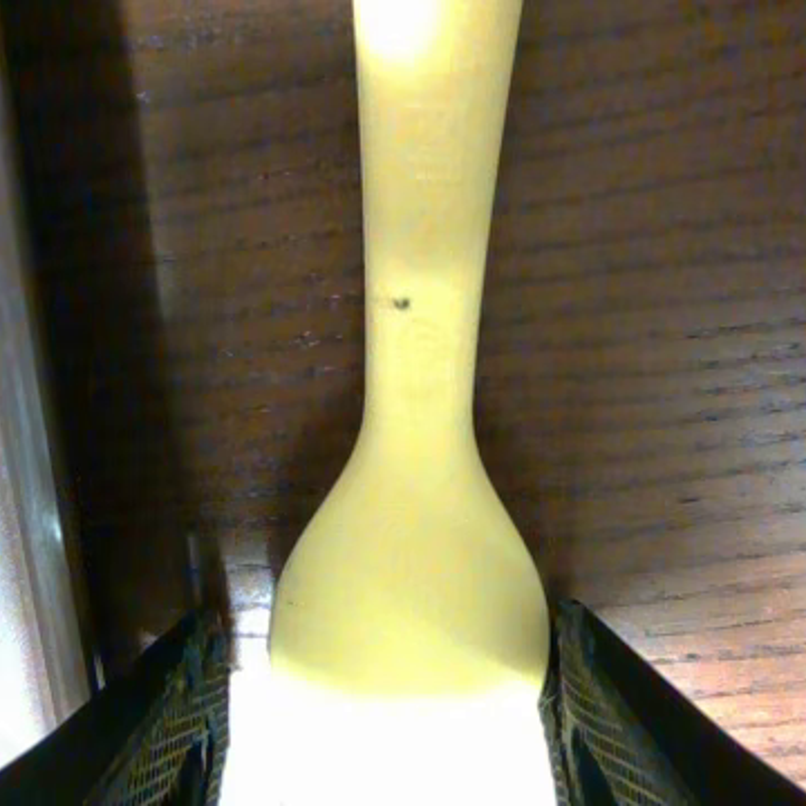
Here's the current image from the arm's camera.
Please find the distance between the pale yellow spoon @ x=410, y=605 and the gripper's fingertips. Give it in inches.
0.6 inches.
